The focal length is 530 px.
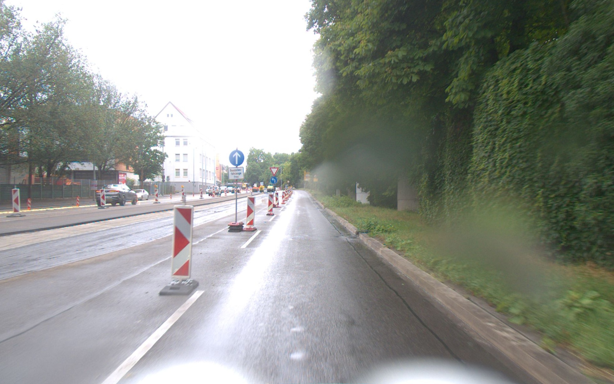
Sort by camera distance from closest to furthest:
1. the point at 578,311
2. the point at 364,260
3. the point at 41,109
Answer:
the point at 578,311 → the point at 364,260 → the point at 41,109

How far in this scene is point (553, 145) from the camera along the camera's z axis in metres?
9.87

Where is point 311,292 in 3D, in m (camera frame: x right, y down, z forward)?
(0.07, 1.50, 8.27)

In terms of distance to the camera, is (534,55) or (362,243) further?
(362,243)

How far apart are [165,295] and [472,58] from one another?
834cm

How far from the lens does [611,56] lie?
837cm

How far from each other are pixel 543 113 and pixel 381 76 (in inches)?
224

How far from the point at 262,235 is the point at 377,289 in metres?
10.3

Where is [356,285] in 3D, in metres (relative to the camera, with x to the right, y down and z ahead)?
(0.83, 1.50, 8.84)

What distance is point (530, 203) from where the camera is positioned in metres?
10.4

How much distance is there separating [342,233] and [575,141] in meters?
11.1

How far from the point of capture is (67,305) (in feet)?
23.5

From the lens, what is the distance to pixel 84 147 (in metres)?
50.4

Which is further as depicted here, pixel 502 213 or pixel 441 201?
pixel 441 201

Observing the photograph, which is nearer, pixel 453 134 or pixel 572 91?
pixel 572 91

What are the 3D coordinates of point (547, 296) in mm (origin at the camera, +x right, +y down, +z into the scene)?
(2913, 1212, 6374)

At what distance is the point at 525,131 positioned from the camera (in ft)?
34.1

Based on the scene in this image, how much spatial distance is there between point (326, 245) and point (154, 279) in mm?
7516

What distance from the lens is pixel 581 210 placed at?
886 cm

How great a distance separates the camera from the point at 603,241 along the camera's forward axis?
8824 millimetres

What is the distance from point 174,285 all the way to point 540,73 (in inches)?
299

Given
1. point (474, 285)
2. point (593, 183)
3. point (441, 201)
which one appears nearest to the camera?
point (474, 285)

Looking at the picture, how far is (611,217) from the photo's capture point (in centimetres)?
837
